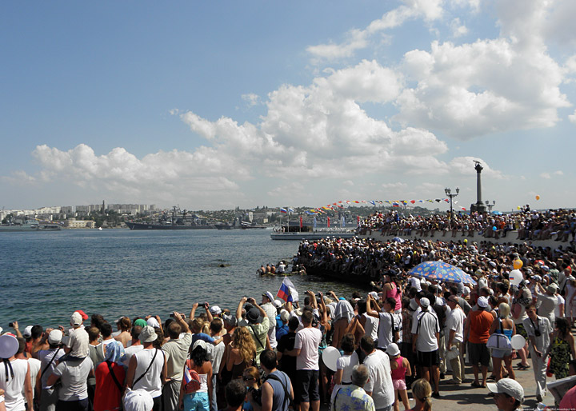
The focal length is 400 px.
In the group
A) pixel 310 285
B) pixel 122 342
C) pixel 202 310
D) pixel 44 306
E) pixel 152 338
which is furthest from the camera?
pixel 310 285

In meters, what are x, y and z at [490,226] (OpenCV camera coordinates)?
(13.25, 1.39, 26.47)

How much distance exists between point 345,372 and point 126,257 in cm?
6269

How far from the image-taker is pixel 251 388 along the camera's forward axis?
440 centimetres

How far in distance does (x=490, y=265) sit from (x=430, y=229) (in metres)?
17.8

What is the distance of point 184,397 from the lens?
5.00 meters

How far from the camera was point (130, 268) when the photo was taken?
45594 millimetres

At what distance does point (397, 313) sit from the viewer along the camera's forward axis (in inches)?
280

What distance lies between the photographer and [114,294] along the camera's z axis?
1099 inches

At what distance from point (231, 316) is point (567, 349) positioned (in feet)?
16.8

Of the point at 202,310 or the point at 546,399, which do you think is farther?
the point at 202,310

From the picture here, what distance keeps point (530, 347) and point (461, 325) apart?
1117mm

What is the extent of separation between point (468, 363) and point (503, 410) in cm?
611

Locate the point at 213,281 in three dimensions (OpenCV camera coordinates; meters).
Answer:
(-6.23, 6.30, 33.59)

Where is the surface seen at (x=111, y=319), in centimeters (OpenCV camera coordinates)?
(-865, 559, 1978)

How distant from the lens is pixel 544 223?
71.6 feet

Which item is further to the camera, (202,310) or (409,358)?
(202,310)

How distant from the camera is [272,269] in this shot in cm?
3603

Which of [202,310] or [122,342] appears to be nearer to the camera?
[122,342]

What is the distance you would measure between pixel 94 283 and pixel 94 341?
31.8m

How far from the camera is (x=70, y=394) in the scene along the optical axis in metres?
5.07

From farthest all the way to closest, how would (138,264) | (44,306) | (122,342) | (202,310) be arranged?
(138,264), (44,306), (202,310), (122,342)

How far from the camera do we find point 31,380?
500 cm
